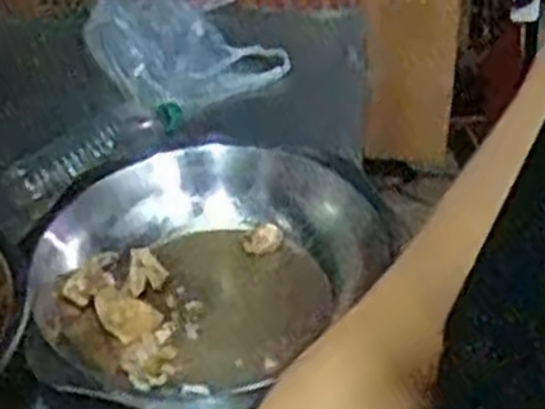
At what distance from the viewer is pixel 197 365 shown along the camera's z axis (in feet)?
2.817

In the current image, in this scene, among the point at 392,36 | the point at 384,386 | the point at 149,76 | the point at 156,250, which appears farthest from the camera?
the point at 392,36

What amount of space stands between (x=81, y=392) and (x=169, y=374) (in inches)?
3.92

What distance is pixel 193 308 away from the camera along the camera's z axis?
0.920 m

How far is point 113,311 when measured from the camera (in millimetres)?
895

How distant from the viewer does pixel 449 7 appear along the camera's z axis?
2.008 m

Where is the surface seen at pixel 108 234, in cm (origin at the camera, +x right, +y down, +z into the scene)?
(-16.9, 3.1, 95.9)

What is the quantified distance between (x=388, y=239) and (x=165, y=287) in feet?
0.742

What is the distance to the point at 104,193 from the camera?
0.975 meters

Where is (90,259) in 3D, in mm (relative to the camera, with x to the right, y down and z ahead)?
(-183, 55, 937)

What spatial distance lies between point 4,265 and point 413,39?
129.7 cm

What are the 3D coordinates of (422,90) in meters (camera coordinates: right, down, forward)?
(0.329, -0.251, 2.072)

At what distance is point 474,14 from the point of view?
2074 millimetres

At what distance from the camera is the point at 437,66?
208.1cm

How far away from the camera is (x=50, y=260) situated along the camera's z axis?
91.2 centimetres

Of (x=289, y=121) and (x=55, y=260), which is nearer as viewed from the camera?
(x=55, y=260)

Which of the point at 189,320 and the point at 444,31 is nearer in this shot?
the point at 189,320

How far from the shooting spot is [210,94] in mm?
1221

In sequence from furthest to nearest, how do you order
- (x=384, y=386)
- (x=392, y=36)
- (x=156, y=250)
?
(x=392, y=36), (x=156, y=250), (x=384, y=386)

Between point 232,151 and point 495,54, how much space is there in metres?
1.319

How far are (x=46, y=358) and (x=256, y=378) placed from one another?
0.596 feet

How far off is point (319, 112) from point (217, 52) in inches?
6.66

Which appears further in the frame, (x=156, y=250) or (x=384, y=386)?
(x=156, y=250)
